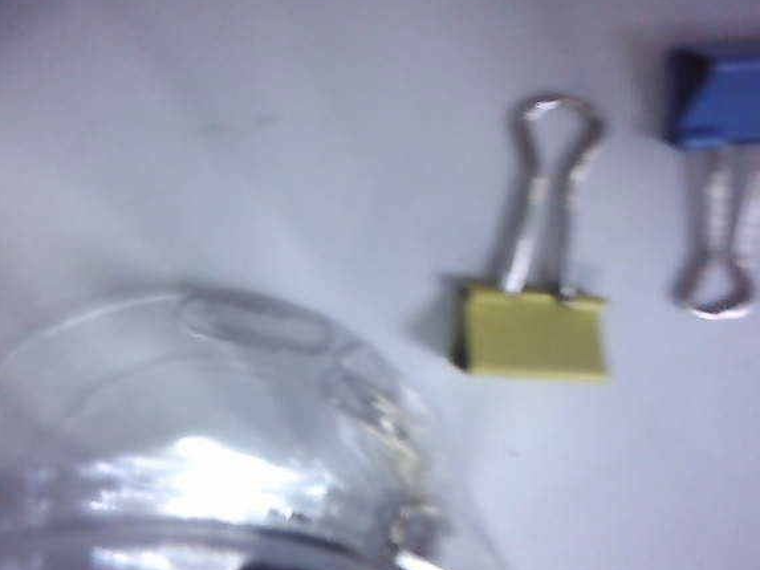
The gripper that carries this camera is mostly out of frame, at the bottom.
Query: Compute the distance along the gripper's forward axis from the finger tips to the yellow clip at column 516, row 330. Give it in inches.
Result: 1.0 in in the pointing direction.
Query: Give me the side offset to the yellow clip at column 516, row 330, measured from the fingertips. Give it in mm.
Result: That's 39 mm to the right.
